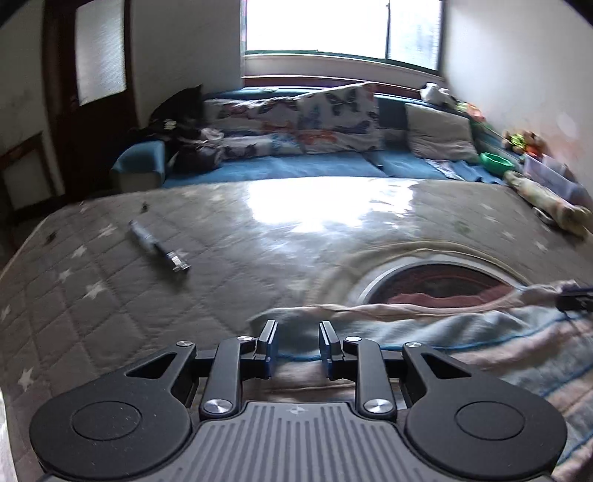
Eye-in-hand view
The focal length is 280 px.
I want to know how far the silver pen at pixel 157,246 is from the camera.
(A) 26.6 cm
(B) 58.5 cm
(A) 26.6 cm
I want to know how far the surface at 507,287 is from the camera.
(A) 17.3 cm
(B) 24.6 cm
(B) 24.6 cm
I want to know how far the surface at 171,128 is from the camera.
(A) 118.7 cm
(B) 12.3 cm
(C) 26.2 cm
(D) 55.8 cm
(A) 118.7 cm
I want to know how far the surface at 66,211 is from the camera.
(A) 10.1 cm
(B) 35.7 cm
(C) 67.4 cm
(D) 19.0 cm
(B) 35.7 cm
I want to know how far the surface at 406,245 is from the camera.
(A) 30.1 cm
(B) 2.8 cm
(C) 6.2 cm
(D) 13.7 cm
(A) 30.1 cm
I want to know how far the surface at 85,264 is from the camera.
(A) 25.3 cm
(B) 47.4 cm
(A) 25.3 cm
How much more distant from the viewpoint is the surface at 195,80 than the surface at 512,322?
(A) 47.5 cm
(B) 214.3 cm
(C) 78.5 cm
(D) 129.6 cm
(D) 129.6 cm
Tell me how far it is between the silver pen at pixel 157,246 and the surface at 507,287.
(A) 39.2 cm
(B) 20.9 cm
(A) 39.2 cm
